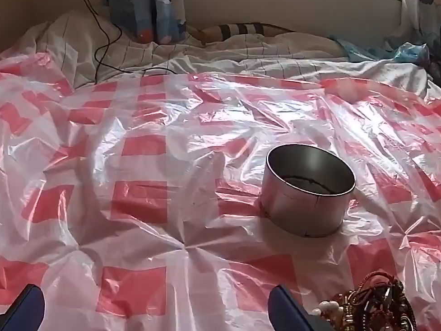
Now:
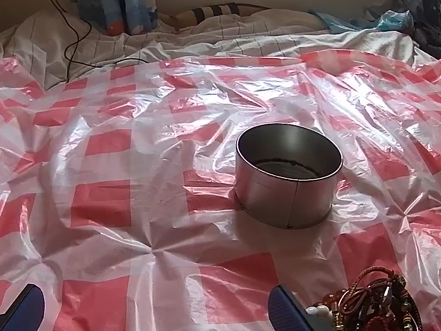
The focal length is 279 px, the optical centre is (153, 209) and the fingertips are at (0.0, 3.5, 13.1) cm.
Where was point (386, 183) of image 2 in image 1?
[391, 205]
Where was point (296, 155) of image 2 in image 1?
[315, 174]
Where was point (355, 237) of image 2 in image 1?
[362, 248]
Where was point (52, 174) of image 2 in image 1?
[91, 169]
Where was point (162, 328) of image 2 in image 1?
[198, 312]
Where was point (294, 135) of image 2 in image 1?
[315, 156]
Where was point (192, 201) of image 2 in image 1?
[222, 205]
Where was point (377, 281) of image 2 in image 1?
[380, 283]
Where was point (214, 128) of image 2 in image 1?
[241, 142]
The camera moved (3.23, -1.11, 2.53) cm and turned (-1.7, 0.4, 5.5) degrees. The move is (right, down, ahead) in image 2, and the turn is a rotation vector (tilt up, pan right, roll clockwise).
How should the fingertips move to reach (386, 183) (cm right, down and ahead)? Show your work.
Same point in image 1: (391, 205)
Lens distortion: too large to triangulate
Estimated depth ≈ 21.6 cm
Right of the camera ≈ 24.5 cm
Down from the camera ≈ -2.7 cm
From the fingertips = (right, down, depth) − fingertips = (24.5, -2.7, 21.6) − (0.0, 3.5, 13.1) = (24.5, -6.2, 8.5) cm
Would the fingertips close on that exact spot? no
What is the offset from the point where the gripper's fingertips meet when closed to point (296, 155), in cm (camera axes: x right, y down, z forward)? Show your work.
Same point in image 1: (315, 174)
Lens distortion: too large to triangulate
Estimated depth ≈ 25.1 cm
Right of the camera ≈ 14.4 cm
Down from the camera ≈ -5.4 cm
From the fingertips = (right, down, depth) − fingertips = (14.4, -5.4, 25.1) − (0.0, 3.5, 13.1) = (14.4, -8.9, 12.0) cm
Would the fingertips close on that exact spot? no
